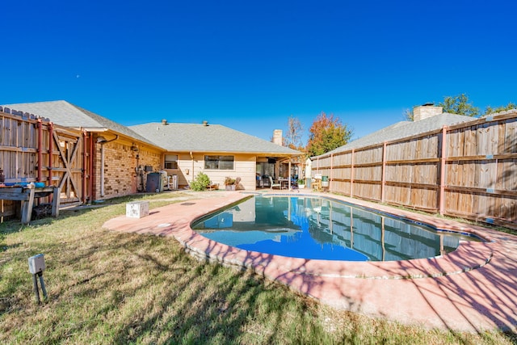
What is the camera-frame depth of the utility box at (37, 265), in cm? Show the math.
Edge pixels: (36, 254), (36, 273)
Real size parallel to the image plane ≈ 16.8 cm
Apparent size = 273 − 254 = 19 px
Focal length ≈ 230 px
Distance = focal length × real size / apparent size = 230 × 16.8 / 19 = 203.4 cm
